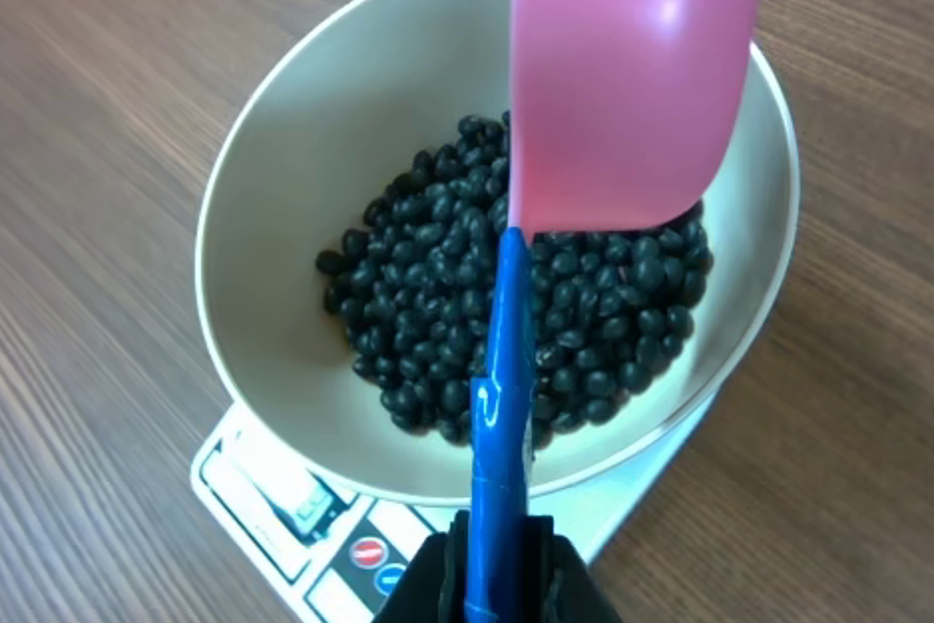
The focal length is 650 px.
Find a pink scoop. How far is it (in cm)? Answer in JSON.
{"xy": [630, 38], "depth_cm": 10.1}
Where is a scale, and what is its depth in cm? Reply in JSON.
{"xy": [329, 540], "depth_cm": 24.4}
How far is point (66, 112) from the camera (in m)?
0.393
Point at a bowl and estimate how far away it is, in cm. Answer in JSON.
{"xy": [363, 98], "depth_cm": 22.8}
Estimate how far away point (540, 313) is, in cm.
20.4
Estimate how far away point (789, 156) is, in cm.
15.1
